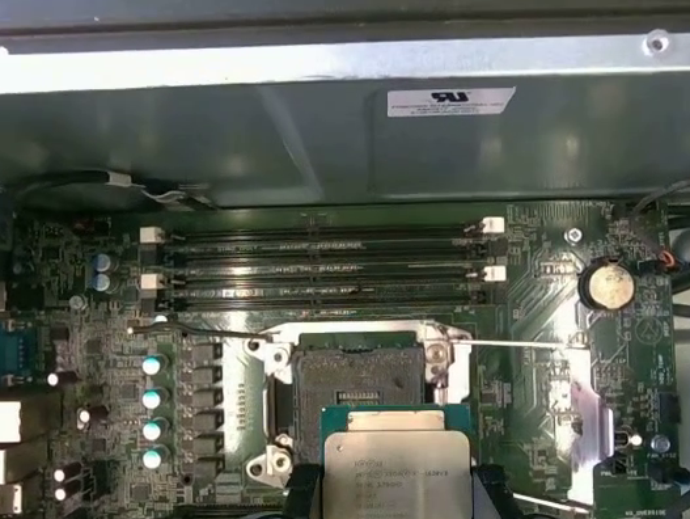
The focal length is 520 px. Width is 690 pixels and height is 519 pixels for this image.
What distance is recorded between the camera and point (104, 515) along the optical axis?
9.16 inches

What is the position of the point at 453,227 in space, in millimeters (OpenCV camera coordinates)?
(49, -14, 233)

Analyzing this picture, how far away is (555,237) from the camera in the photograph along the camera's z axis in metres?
0.233

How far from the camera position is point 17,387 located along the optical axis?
0.755ft

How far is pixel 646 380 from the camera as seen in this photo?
22.5 centimetres

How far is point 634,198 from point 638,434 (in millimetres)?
105

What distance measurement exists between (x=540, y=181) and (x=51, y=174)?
0.602ft

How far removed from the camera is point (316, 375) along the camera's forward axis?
0.230 metres

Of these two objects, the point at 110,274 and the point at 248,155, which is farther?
the point at 110,274

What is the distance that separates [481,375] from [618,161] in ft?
0.346

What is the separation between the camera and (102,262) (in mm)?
236

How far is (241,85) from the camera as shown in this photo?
94 mm

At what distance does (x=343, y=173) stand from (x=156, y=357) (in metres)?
0.119

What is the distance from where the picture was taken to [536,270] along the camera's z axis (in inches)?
9.15

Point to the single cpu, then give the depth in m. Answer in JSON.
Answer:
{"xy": [396, 496], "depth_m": 0.149}

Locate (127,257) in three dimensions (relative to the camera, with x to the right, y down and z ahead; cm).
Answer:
(-10.0, -0.1, 24.3)

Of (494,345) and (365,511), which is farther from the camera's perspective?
(494,345)

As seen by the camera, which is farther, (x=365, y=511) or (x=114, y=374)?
(x=114, y=374)
